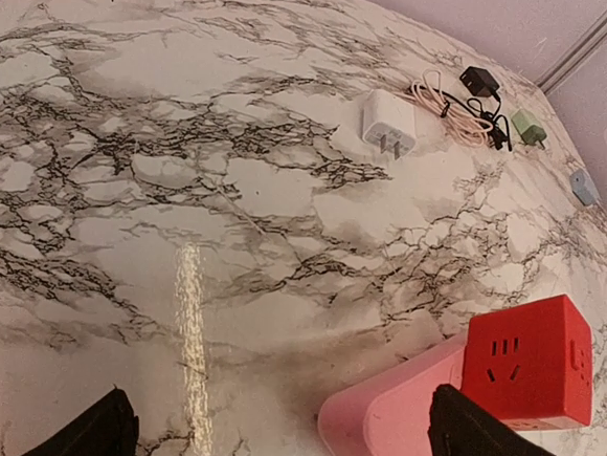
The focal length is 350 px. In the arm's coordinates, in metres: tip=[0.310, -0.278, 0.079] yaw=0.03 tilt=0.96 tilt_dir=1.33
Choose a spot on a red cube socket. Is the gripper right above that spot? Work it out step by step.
Red cube socket: pixel (529, 352)
Going straight down, the gripper lands at: (230, 406)
Gap right in the picture ≈ 0.122 m
Gap up in the picture ≈ 0.011 m
Picture right, in the arm's axes = (cos(yaw), sin(yaw)) = (cos(0.03), sin(0.03)) = (1.000, 0.030)
Picture up, in the arm's axes = (-sin(yaw), cos(yaw)) = (-0.030, 1.000)
Move = gap right × picture right + gap up × picture up = 0.122 × (1.000, 0.030) + 0.011 × (-0.030, 1.000) = (0.122, 0.015) m
New position = tip + move = (0.310, -0.278) + (0.122, 0.015) = (0.432, -0.263) m
Distance to move = √(0.122² + 0.015²) = 0.123 m
Lined up (within 0.02 m)? 0.123 ≥ 0.02, so no
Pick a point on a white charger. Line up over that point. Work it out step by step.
White charger: pixel (389, 124)
Going straight down, the gripper lands at: (230, 406)
Gap right in the picture ≈ 0.106 m
Gap up in the picture ≈ 0.187 m
Picture right, in the arm's axes = (cos(yaw), sin(yaw)) = (cos(0.03), sin(0.03)) = (1.000, 0.030)
Picture up, in the arm's axes = (-sin(yaw), cos(yaw)) = (-0.030, 1.000)
Move = gap right × picture right + gap up × picture up = 0.106 × (1.000, 0.030) + 0.187 × (-0.030, 1.000) = (0.100, 0.190) m
New position = tip + move = (0.310, -0.278) + (0.100, 0.190) = (0.410, -0.088) m
Distance to move = √(0.100² + 0.190²) = 0.215 m
Lined up before moving (within 0.02 m)? 0.215 ≥ 0.02, so no
